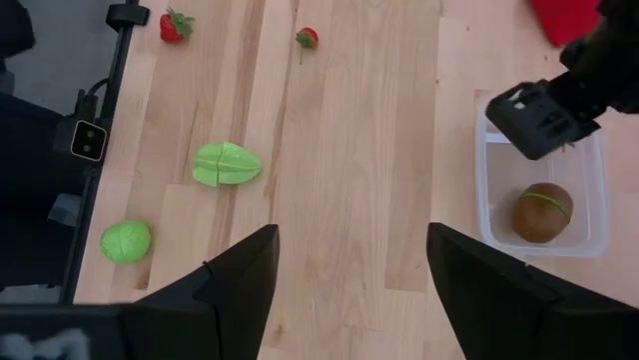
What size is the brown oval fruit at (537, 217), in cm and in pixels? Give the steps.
Actual size ≈ 6.4 cm
Edges: (522, 237), (561, 188)
Size in pixels = √((561 − 522)² + (237 − 188)²) = 63 px
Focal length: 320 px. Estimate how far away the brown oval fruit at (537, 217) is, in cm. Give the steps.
Distance = focal length × actual size ÷ size in pixels = 320 × 6.4 ÷ 63 = 32.5 cm
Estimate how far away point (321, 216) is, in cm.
38.7
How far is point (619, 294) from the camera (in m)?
0.35
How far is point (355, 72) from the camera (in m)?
0.41
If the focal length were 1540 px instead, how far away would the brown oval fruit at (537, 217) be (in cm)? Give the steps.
Distance = focal length × actual size ÷ size in pixels = 1540 × 6.4 ÷ 63 = 156.4 cm
